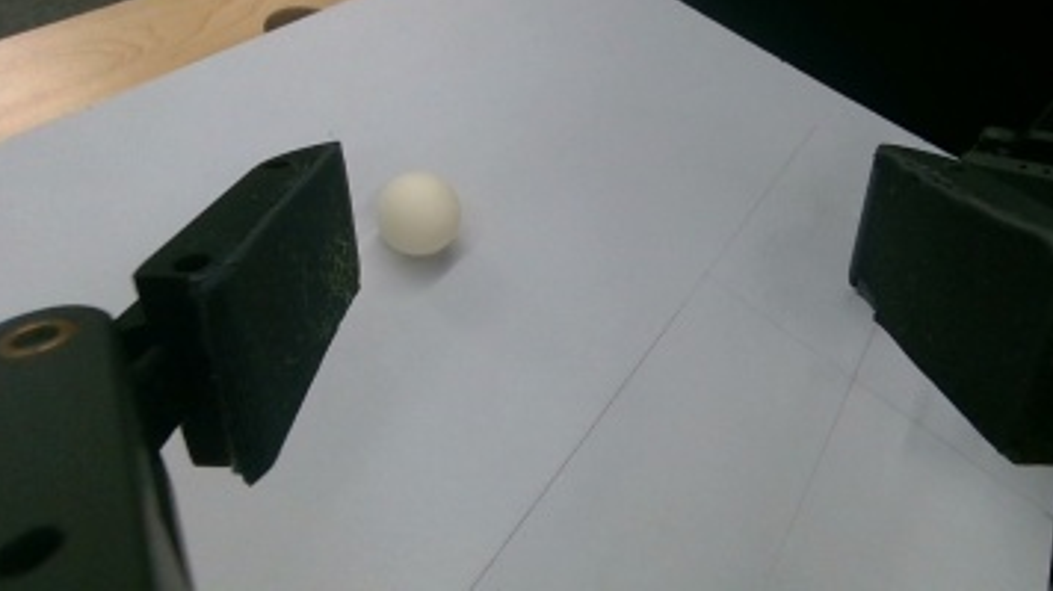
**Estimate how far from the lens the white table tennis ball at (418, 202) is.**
29.3cm.

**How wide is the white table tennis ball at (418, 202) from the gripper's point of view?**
3.6cm.

